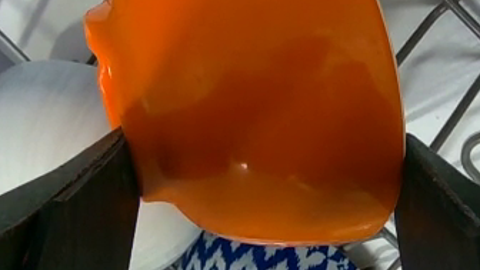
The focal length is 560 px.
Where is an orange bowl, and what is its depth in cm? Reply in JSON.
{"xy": [237, 37], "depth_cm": 11.6}
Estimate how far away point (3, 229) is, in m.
0.081
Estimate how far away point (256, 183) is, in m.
0.120
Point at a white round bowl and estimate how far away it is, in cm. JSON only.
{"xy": [42, 115], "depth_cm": 21.8}
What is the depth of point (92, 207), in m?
0.104
